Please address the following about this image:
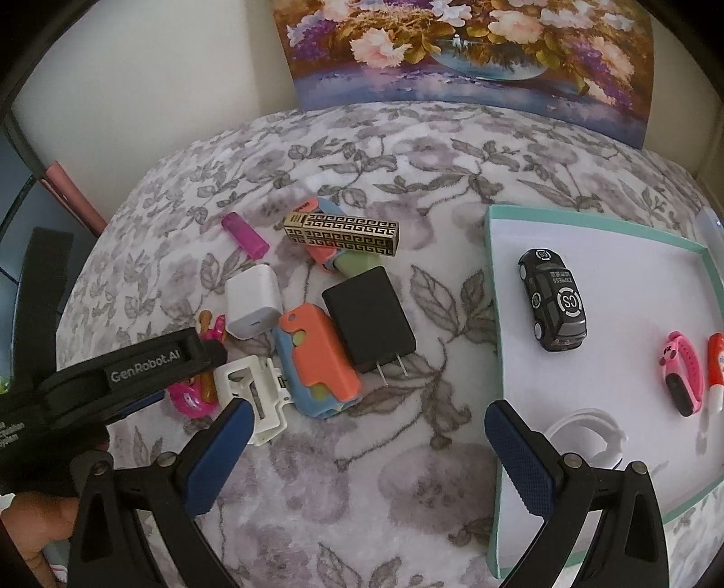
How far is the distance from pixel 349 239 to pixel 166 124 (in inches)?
29.02

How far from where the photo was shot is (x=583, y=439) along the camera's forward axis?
0.398 feet

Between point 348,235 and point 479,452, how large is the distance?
15.8 centimetres

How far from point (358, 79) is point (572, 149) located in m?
0.322

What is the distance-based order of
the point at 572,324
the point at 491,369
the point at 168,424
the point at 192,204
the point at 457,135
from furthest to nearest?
the point at 192,204
the point at 457,135
the point at 168,424
the point at 491,369
the point at 572,324

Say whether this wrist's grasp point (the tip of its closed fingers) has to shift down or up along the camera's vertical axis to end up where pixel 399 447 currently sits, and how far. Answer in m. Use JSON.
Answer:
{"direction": "down", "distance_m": 0.038}

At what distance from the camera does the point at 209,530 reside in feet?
0.454

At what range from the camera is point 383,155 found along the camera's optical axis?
0.263 meters

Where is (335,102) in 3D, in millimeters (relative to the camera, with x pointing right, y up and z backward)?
(-51, 352, -352)

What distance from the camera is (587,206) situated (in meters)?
0.190

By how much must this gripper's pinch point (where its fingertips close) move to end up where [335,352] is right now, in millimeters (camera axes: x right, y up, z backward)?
(-19, 17, -31)

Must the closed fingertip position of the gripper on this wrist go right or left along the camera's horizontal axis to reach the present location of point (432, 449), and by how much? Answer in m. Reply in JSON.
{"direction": "right", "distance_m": 0.037}

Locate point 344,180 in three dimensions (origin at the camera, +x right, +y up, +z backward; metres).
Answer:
(-0.022, 0.138, -0.254)

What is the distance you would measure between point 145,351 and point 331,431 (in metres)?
0.115

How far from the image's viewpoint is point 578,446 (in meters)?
0.121

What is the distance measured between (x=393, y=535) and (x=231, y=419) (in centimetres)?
11.7

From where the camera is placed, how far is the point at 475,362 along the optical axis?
0.161 metres

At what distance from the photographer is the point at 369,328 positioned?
0.513 feet

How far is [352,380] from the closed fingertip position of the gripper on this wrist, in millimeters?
27

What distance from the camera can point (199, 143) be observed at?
17.76 inches

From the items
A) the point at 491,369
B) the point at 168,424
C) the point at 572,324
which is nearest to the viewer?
the point at 572,324

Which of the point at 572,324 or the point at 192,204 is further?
the point at 192,204

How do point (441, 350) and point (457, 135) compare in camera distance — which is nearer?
point (441, 350)

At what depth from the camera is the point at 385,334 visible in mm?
154

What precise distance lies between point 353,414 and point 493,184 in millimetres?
228

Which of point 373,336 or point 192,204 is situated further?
point 192,204

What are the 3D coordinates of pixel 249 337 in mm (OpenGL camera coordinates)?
(-89, -14, -198)
